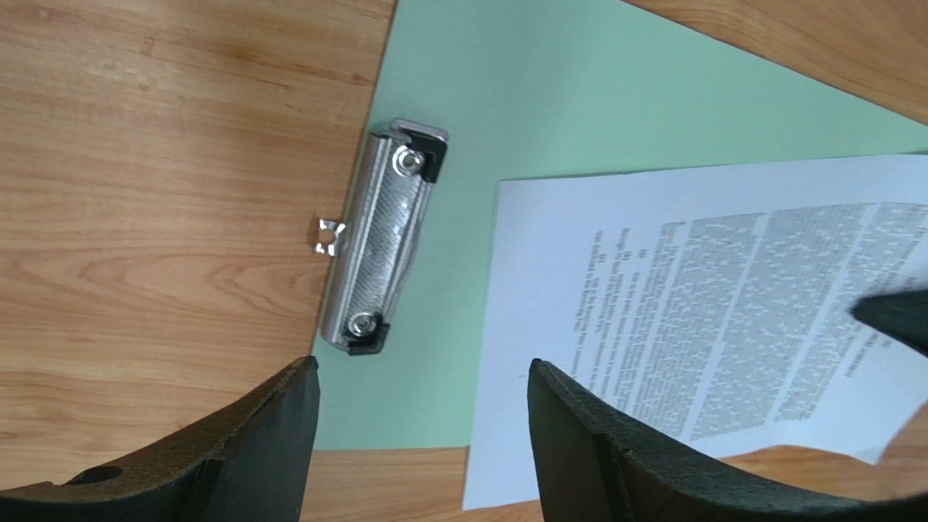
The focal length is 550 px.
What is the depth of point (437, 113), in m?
0.203
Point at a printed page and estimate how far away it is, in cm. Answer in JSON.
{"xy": [680, 277], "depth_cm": 28.1}
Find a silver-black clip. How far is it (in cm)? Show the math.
Location: (370, 247)
Edge pixels: (334, 345), (403, 120)
Apparent size = sqrt((403 - 334)**2 + (345 - 120)**2) = 235 px
Actual size ~ 9.7 cm
Distance from the camera = focal length * actual size / apparent size = 550 * 9.7 / 235 = 22.7 cm
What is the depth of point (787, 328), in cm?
32.8
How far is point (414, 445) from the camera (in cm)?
29.5
